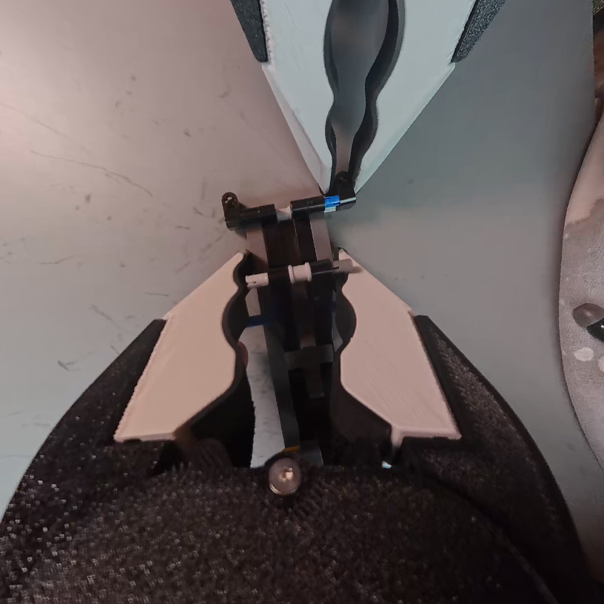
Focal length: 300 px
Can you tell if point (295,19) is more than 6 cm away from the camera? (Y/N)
Y
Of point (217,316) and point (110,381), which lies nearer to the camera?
point (110,381)
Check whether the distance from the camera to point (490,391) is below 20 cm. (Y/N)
Y
